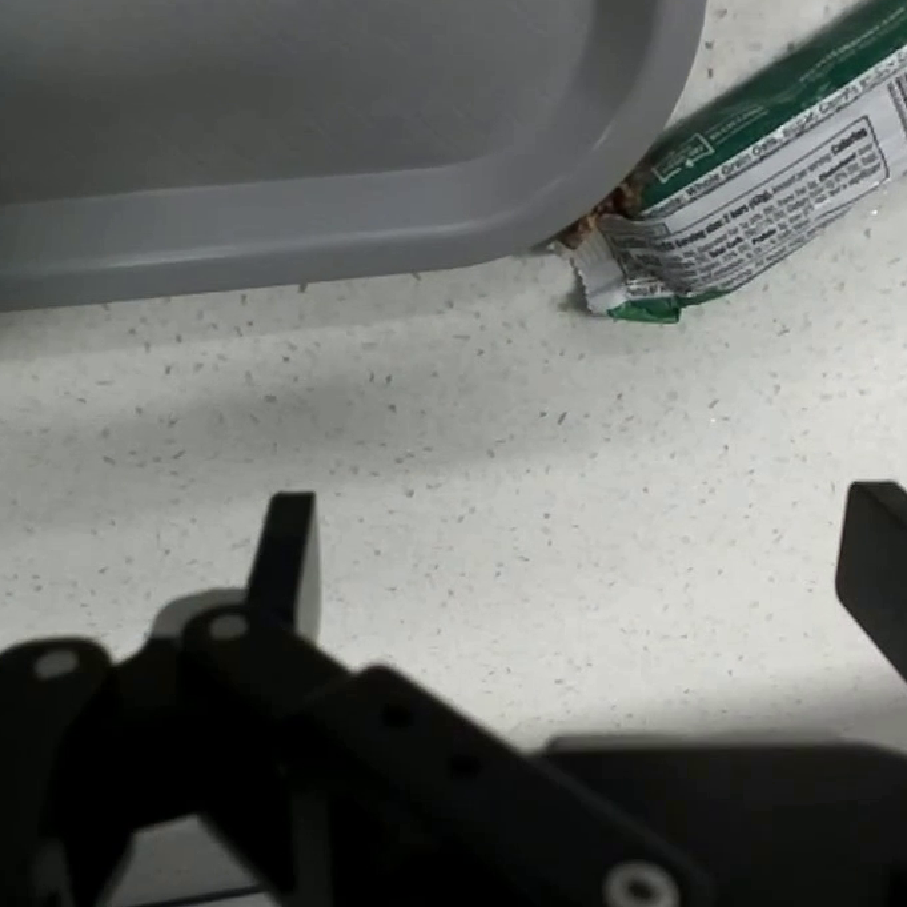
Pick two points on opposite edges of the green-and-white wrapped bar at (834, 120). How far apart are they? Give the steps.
Actual size: about 3.9 cm
Edges: (792, 50), (876, 189)
Apparent size = sqrt((876 - 792)^2 + (189 - 50)^2) = 162 px
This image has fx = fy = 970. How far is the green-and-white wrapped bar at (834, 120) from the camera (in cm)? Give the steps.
Distance = focal length * actual size / apparent size = 970 * 3.9 / 162 = 23.4 cm
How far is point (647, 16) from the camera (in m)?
0.212
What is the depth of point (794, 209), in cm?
23.4
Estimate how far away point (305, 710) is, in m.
0.092
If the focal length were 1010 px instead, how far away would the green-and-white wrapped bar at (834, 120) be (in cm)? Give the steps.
Distance = focal length * actual size / apparent size = 1010 * 3.9 / 162 = 24.3 cm
